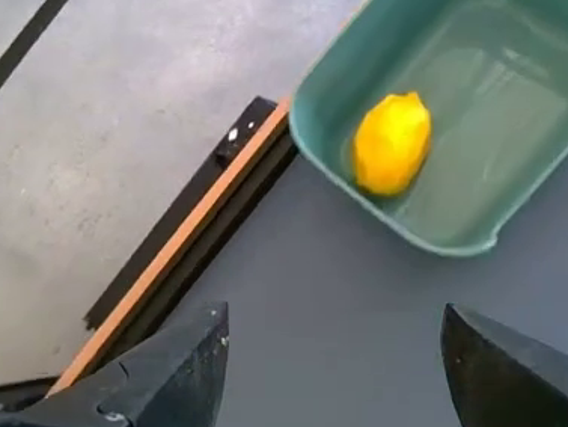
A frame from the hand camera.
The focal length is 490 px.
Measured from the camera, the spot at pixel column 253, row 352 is 0.34 m away.
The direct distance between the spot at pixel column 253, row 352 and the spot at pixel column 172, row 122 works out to 1.10 m.
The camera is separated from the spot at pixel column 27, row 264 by 1.35 m.
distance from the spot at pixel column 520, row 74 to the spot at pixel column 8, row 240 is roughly 1.42 m
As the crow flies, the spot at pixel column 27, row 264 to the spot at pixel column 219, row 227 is 1.20 m.
